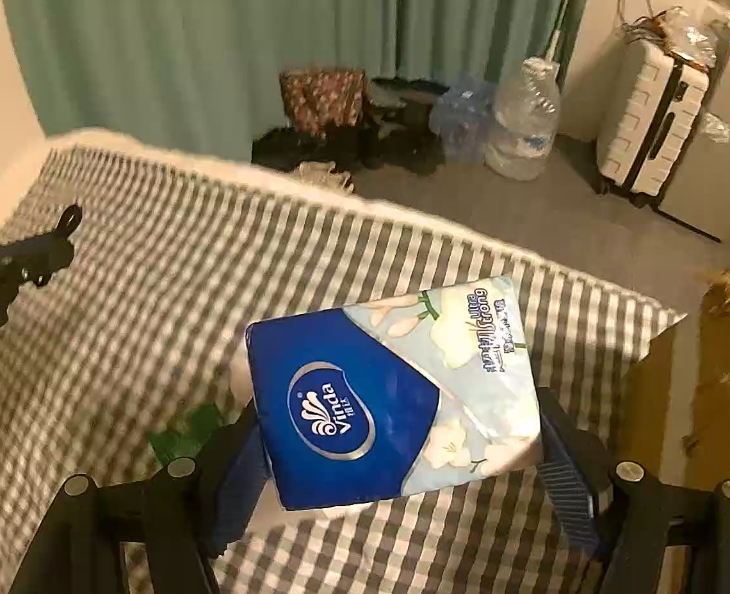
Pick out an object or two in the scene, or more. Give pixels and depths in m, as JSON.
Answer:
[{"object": "tissue pack", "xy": [394, 400], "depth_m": 0.087}, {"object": "checked cloth", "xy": [407, 593], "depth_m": 0.201}]

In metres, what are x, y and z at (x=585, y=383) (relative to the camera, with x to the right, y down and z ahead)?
(0.170, 0.069, 0.268)

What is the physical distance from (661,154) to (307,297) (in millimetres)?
1428

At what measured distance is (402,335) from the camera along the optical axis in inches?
3.56

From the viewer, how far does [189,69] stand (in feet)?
2.716

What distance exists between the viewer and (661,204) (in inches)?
47.75

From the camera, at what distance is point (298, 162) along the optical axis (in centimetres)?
131.0

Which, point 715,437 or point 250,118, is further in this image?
point 250,118

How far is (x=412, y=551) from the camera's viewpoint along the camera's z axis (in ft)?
0.712

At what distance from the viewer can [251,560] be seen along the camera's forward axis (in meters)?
0.218

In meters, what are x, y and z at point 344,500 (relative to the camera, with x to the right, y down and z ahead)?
(-0.006, 0.047, 0.084)

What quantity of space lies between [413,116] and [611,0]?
1.019 meters

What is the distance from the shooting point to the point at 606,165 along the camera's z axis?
1229mm

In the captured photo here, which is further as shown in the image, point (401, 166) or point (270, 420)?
point (401, 166)

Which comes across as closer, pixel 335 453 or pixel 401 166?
pixel 335 453

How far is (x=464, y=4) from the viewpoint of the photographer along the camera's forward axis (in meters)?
1.370

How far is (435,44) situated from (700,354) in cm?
189.7

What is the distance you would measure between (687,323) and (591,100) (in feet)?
5.492
